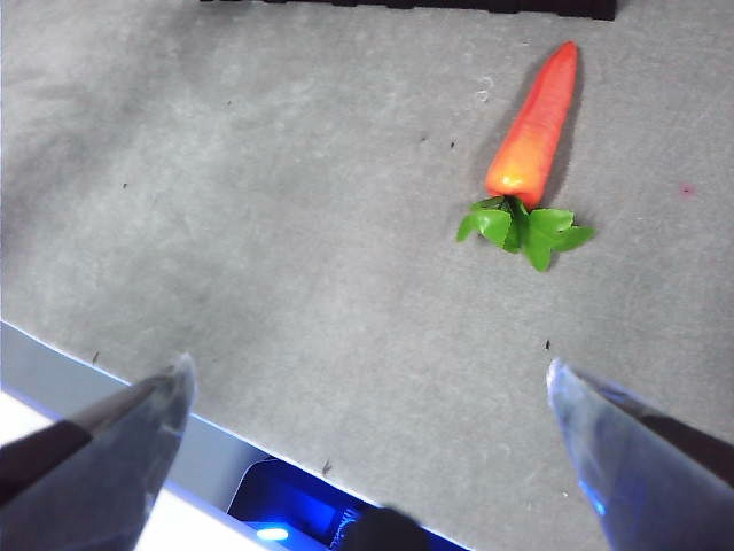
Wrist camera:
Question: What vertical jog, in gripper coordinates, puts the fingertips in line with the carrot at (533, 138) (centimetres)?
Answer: It's 3.2 cm up in the gripper's frame.

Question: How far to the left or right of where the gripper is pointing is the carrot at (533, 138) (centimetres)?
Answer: Just about 10.4 cm to the right.

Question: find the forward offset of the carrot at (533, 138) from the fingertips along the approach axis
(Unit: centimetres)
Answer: 23.4 cm more.

